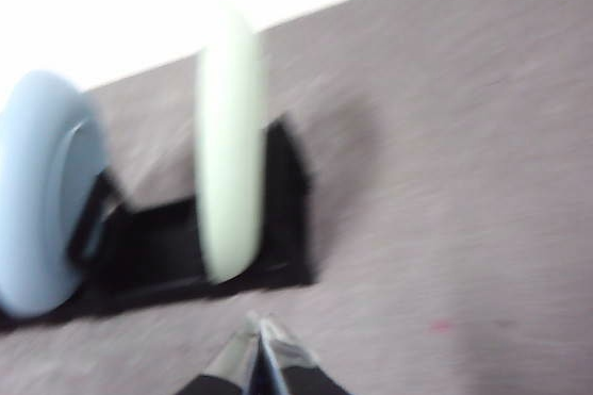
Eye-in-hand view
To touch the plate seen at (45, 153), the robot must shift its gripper 14.0 cm left, 1.0 cm up and 19.8 cm forward.
